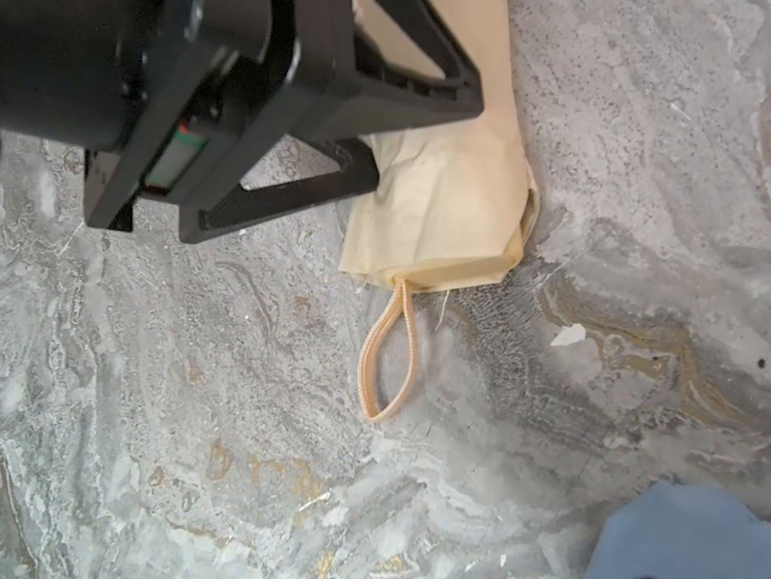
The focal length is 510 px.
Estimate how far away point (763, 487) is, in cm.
16.2
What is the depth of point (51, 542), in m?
0.244
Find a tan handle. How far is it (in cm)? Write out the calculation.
Location: (401, 307)
Edges: (363, 347), (418, 355)
Apparent size = sqrt((418 - 363)^2 + (355 - 347)^2) = 56 px
Actual size: about 2.4 cm
Depth = focal length * actual size / apparent size = 510 * 2.4 / 56 = 21.9 cm
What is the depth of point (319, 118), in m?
0.127
